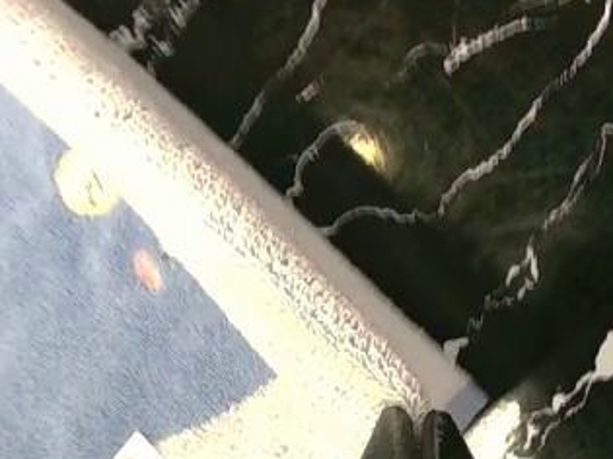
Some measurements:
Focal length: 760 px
The camera's distance to the towel at [32, 302] comes out to 279 mm.
The range from the camera to the point at [573, 148] is 217 mm.
In camera coordinates, the point at [604, 347] has a depth of 209 mm.
The point at [421, 454] appears at a camera distance of 116 mm.
The point at [495, 423] has a depth from the camera of 221 mm.
From the towel at [32, 302] to the point at [604, 347] it is 193 mm.
The camera is separated from the point at [469, 98] by 231 mm.
Looking at the point at [427, 389] and the point at [563, 417], the one further back is the point at [563, 417].
